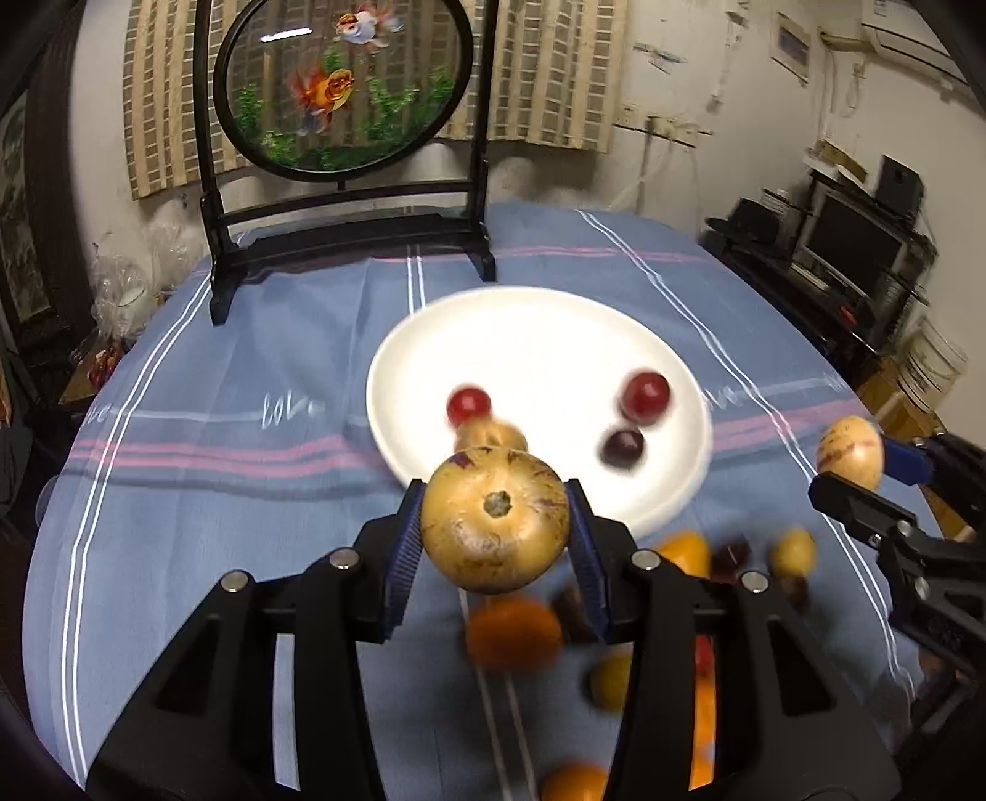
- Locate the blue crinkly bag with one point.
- The camera can't see the blue crinkly bag from here.
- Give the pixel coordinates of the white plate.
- column 542, row 332
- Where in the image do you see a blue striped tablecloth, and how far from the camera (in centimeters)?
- column 215, row 493, 20 centimeters
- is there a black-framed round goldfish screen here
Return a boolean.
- True
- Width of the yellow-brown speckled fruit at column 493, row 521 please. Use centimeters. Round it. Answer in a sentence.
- Side to side, the width of the yellow-brown speckled fruit at column 493, row 521 is about 4 centimeters.
